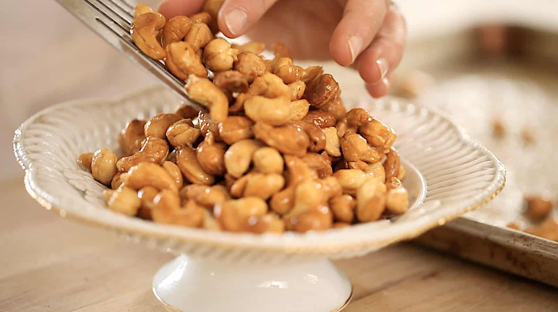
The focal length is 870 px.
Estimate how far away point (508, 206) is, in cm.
53.7
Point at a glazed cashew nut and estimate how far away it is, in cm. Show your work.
Location: (283, 137)
Edges: (253, 128), (308, 145)
Size in the image = sqrt((308 - 253)^2 + (145 - 128)^2) = 58 px
Actual size ≈ 2.5 cm
Distance from the camera = focal length * actual size / size in the image = 870 * 2.5 / 58 = 37.5 cm
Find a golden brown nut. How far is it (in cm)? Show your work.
Location: (294, 180)
Edges: (277, 213), (302, 161)
Size in the image = sqrt((302 - 277)^2 + (213 - 161)^2) = 58 px
Actual size ≈ 2.5 cm
Distance from the camera = focal length * actual size / size in the image = 870 * 2.5 / 58 = 37.5 cm
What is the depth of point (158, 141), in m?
0.41
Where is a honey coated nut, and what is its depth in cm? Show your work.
Location: (146, 154)
Edges: (116, 167), (167, 144)
Size in the image = sqrt((167 - 116)^2 + (167 - 144)^2) = 56 px
Actual size ≈ 2.6 cm
Distance from the camera = focal length * actual size / size in the image = 870 * 2.6 / 56 = 40.4 cm
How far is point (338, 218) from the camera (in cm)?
37.3
